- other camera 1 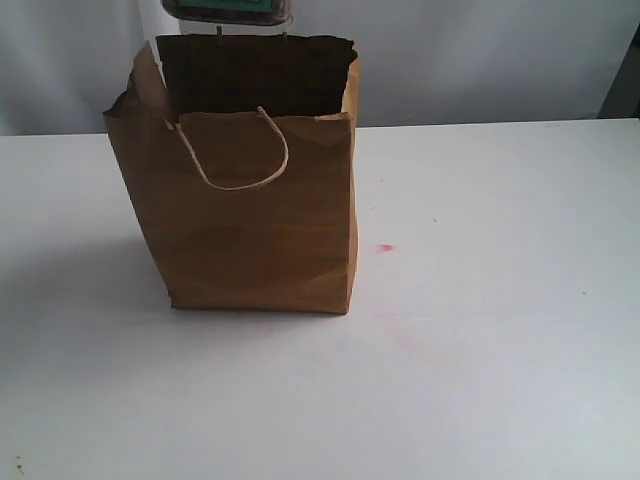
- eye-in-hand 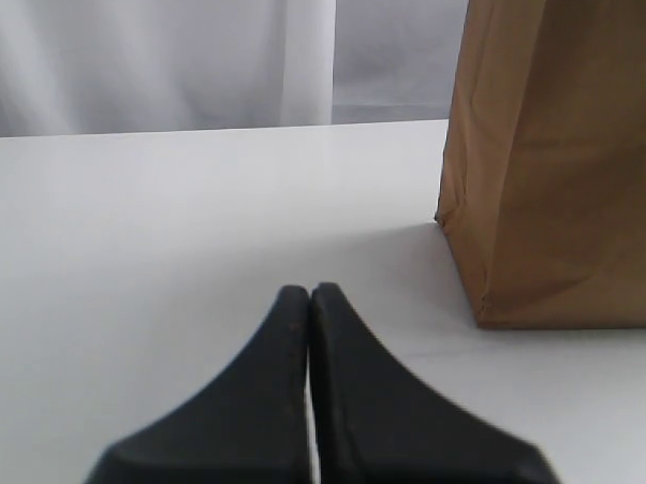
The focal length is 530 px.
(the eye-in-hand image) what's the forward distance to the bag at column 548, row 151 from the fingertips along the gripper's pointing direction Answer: About 18.0 centimetres
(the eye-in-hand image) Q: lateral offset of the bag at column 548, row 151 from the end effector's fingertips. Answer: Right 13.1 centimetres
